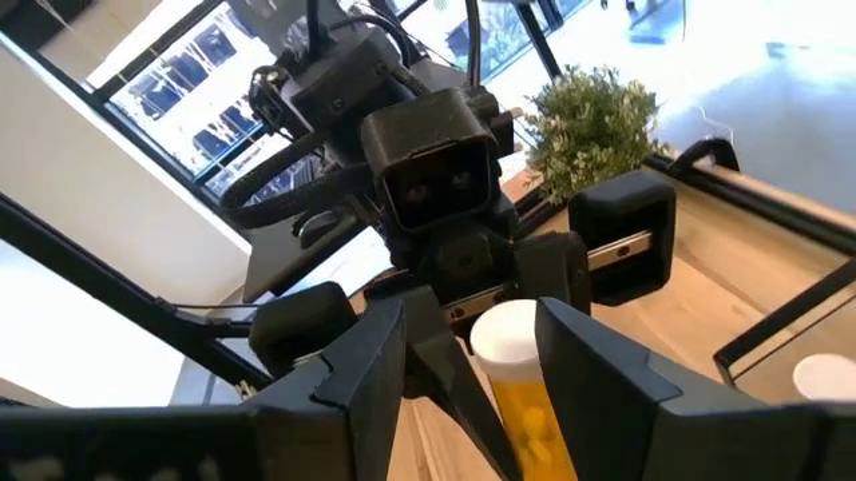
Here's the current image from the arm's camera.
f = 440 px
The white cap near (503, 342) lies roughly 12 mm from the fingertips.
